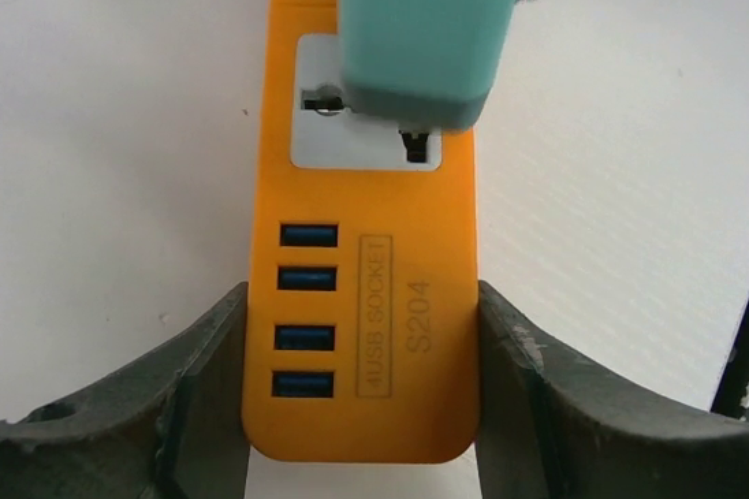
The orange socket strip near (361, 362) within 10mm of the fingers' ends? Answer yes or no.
no
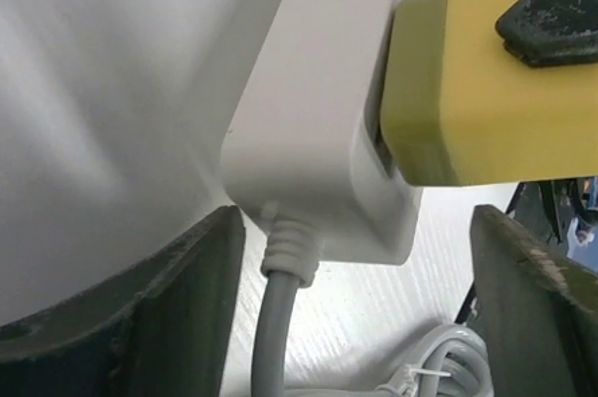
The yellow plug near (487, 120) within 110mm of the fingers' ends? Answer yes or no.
yes
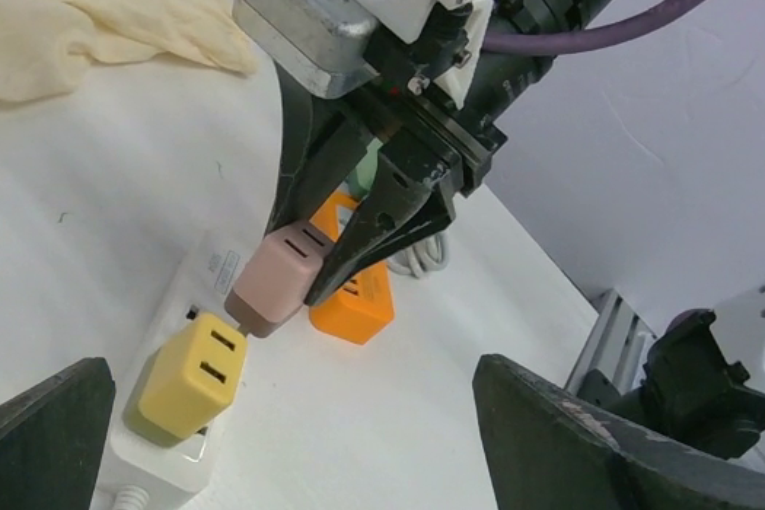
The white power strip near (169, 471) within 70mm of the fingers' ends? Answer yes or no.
no
